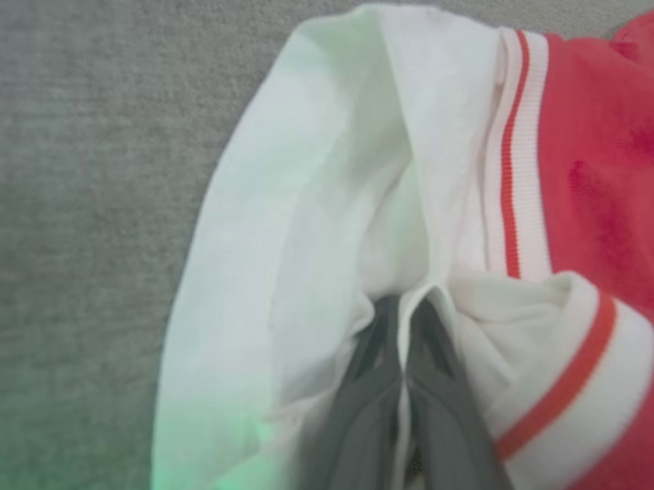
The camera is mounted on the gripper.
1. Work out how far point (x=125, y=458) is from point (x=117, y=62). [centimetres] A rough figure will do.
7 centimetres.
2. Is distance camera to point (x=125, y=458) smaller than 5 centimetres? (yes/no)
No.
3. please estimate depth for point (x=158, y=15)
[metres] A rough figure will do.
0.09 metres.
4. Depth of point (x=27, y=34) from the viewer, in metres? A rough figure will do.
0.09 metres.
